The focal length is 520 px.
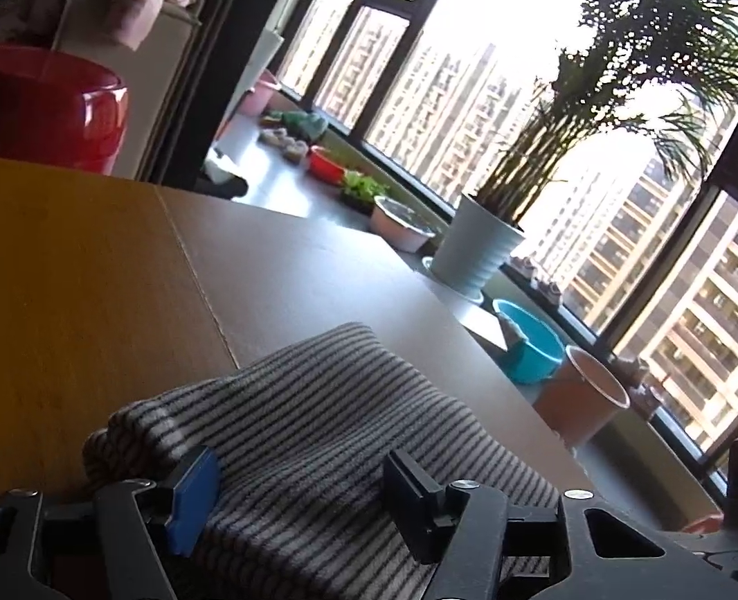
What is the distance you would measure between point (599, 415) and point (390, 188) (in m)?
1.75

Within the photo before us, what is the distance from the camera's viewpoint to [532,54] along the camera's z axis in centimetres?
235.3

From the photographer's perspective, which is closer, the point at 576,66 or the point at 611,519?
the point at 611,519

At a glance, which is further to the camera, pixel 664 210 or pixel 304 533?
pixel 664 210

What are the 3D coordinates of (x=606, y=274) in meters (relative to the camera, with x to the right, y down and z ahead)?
(1.025, -0.123, 2.061)

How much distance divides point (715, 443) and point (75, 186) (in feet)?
7.26

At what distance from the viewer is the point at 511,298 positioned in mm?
2268

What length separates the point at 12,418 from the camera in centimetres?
16.6

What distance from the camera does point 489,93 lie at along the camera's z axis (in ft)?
8.40

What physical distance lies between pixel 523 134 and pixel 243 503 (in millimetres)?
2215

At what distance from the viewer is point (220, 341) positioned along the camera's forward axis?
0.933 ft

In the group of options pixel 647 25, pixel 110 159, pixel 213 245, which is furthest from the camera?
pixel 647 25

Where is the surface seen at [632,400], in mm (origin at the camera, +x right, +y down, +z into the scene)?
(1049, 368, 1827)

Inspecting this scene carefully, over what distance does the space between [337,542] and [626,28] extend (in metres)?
2.31

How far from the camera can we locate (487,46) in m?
2.54

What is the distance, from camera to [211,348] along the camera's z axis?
275 millimetres

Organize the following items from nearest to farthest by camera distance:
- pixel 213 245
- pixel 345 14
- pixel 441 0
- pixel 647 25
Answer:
pixel 213 245
pixel 647 25
pixel 441 0
pixel 345 14

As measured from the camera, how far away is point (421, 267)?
2267mm

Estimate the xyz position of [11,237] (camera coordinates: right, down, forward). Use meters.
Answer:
(-0.212, -0.042, 0.256)

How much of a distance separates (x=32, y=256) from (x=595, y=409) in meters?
1.68

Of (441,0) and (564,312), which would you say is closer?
(564,312)

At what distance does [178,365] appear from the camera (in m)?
0.25

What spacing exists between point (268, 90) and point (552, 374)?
277.4 cm
